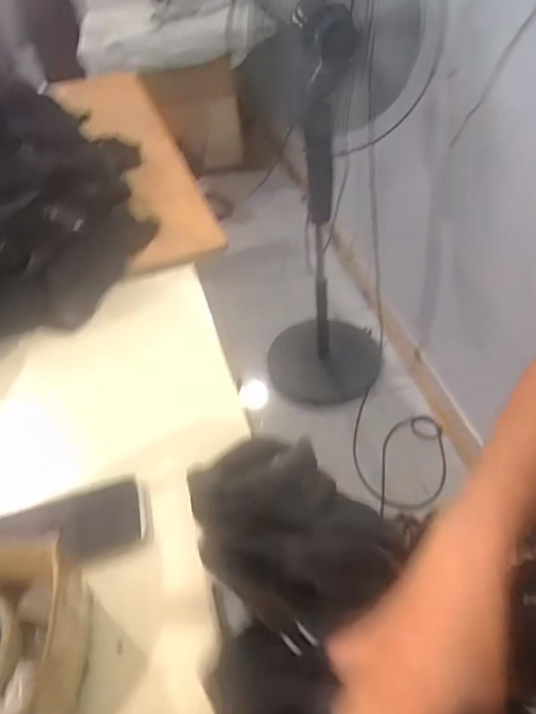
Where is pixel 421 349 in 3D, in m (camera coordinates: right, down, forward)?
(0.481, -0.025, 1.570)

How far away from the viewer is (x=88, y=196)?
84.9 cm

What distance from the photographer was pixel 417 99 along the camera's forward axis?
104.8 cm

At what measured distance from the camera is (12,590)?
46.2 cm

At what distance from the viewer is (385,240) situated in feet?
4.887

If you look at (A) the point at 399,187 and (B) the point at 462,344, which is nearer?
(A) the point at 399,187

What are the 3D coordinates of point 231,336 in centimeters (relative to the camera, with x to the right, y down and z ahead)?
(-12.2, -7.1, 174.5)

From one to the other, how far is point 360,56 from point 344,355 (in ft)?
2.910

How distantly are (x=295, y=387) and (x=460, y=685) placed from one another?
4.334 feet

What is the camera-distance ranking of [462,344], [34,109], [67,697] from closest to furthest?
[67,697]
[34,109]
[462,344]

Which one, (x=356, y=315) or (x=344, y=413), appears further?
(x=356, y=315)

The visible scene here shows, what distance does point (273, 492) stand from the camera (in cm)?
52.2

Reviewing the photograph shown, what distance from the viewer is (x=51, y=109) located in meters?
0.806

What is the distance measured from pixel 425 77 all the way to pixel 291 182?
1357 millimetres

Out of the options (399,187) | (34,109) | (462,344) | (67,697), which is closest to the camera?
(67,697)

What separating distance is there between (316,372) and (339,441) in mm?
225

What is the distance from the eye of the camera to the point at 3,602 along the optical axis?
1.472 feet

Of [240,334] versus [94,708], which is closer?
[94,708]

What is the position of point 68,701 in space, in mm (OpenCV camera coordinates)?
(-151, 263, 410)

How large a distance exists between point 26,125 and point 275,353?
3.141ft

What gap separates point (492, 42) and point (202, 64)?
1.150m

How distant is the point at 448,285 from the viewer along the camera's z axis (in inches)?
56.01

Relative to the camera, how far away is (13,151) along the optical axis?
780mm
